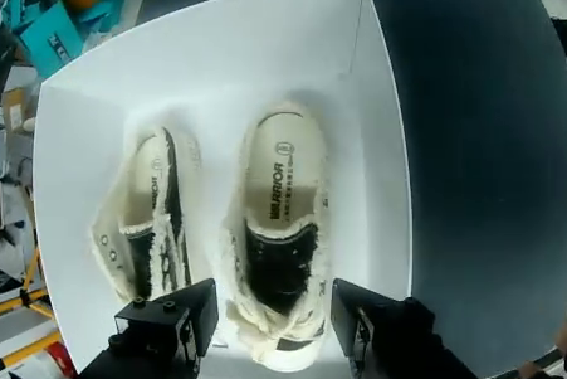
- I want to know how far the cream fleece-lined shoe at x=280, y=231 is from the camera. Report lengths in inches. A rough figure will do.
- 7 inches.
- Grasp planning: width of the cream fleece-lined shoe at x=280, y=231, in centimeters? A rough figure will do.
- 8 centimeters.
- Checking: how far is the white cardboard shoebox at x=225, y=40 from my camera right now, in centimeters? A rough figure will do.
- 19 centimeters.
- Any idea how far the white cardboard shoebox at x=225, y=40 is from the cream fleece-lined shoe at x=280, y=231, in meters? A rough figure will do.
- 0.15 meters.
